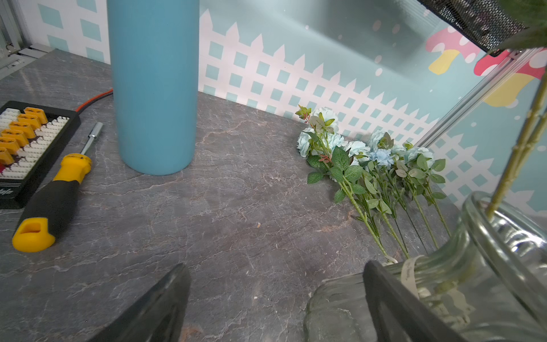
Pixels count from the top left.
**Question:** From the tips of the fingers, how far forward along the approach axis is the blue vase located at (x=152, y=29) (inches)? Digits only.
**Answer:** 5.4

**Question:** What translation, sideways and vertical only, points the jaws at the blue vase (inches)? Digits only. Use signs: + is right and down.
**Answer:** (-4.2, -4.4)

**Question:** Need the left-right offset of the yellow-and-black screwdriver wrt the fingertips. Report lengths in inches. Digits only. Use signs: + is right.
**Answer:** -8.4

**Question:** remaining gripper advance to the yellow-and-black screwdriver (inches)? Digits only.
**Answer:** 3.1

